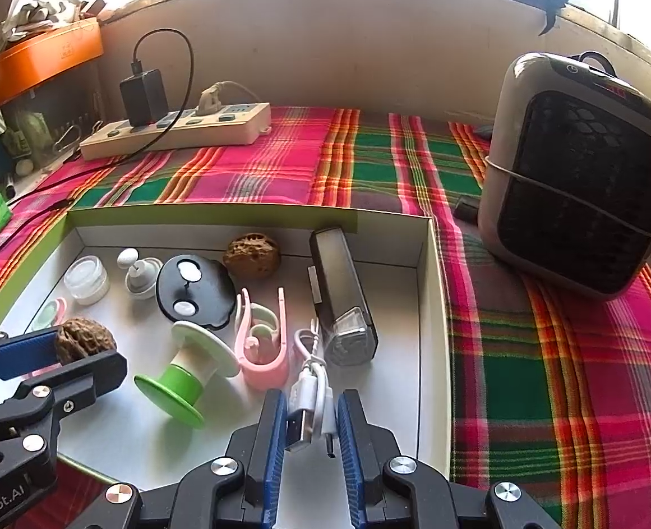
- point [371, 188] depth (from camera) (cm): 25.8
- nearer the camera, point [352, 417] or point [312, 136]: point [352, 417]
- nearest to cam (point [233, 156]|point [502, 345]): point [502, 345]
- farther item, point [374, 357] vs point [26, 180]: point [26, 180]
